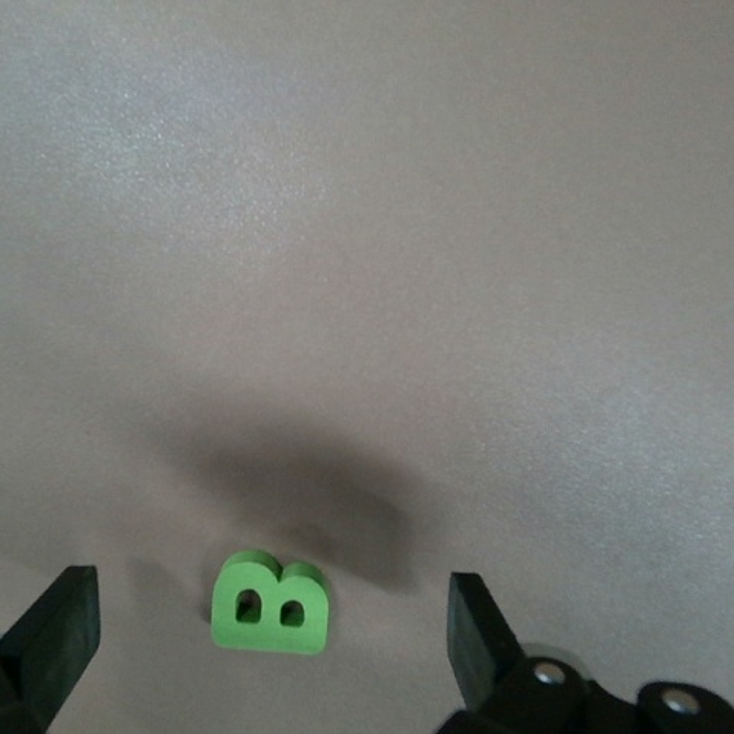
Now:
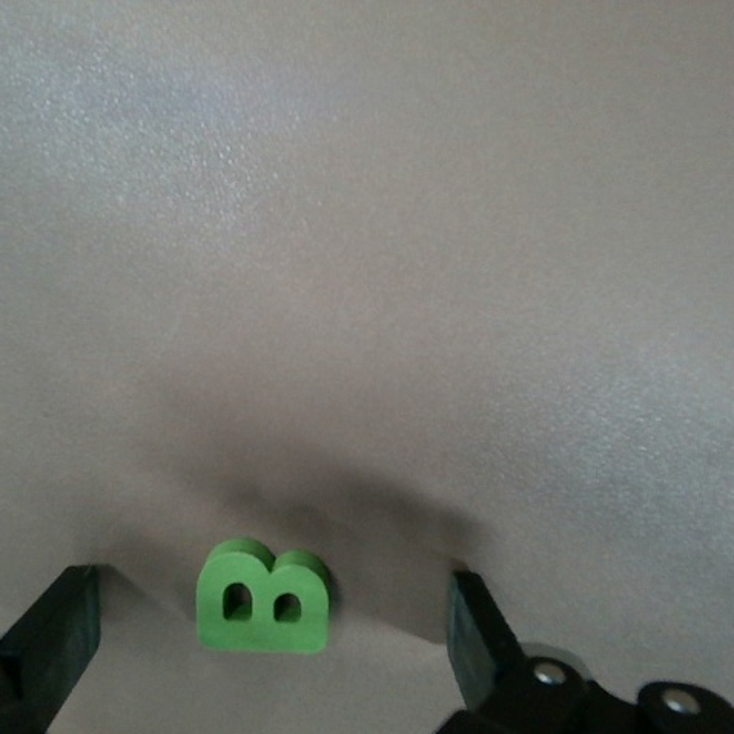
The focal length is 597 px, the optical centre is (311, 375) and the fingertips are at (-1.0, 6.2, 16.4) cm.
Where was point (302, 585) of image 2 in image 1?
[306, 594]
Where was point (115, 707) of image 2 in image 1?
[132, 697]
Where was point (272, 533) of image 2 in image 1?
[282, 545]
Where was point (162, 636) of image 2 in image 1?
[178, 634]
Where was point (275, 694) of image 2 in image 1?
[276, 690]
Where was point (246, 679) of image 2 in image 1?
[252, 675]
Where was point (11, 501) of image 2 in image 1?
[51, 507]
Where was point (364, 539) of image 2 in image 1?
[363, 554]
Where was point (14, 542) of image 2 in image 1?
[51, 544]
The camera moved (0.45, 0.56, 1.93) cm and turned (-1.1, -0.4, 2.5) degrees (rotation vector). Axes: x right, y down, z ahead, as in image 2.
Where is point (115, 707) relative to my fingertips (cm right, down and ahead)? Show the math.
Match in image 1: (132, 697)
Lens distortion: small
Without the rotation = (132, 697) rotated by (1.1, 0.4, -2.5) degrees = (152, 689)
Disparity in x = 152 - 115 = 37 px
Pixels from centre = 152 - 311 = -159 px
Depth = (focal length × move right - pixels from centre × move ahead) / disparity = (597 × 0.45 - (-159) × 1.93) / 37 = (268.65 - (-306.87)) / 37 = 575.52 / 37 = 15.6 cm
Right of the camera = (x - centre x) × depth / focal length = (115 - 311) × 15.6 / 597 = -5.1 cm
Down from the camera = (y - centre y) × depth / focal length = (707 - 375) × 15.6 / 597 = 8.7 cm
Offset = (right, down, depth) - fingertips = (-5.1, 8.7, 15.6) - (-1.0, 6.2, 16.4) = (-4.1, 2.5, -0.8) cm
Is that point where the fingertips would close? no
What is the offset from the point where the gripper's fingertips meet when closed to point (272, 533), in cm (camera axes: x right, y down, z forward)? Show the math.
Match in image 1: (282, 545)
Lens distortion: small
Without the rotation = (282, 545) rotated by (1.1, 0.4, -2.5) degrees = (293, 534)
Disparity in x = 293 - 272 = 21 px
Pixels from centre = 293 - 311 = -18 px
Depth = (focal length × move right - pixels from centre × move ahead) / disparity = (597 × 0.45 - (-18) × 1.93) / 21 = (268.65 - (-34.74)) / 21 = 303.39 / 21 = 14.4 cm
Right of the camera = (x - centre x) × depth / focal length = (272 - 311) × 14.4 / 597 = -0.9 cm
Down from the camera = (y - centre y) × depth / focal length = (533 - 375) × 14.4 / 597 = 3.8 cm
Offset = (right, down, depth) - fingertips = (-0.9, 3.8, 14.4) - (-1.0, 6.2, 16.4) = (0.1, -2.4, -2.0) cm
Is that point where the fingertips would close? no
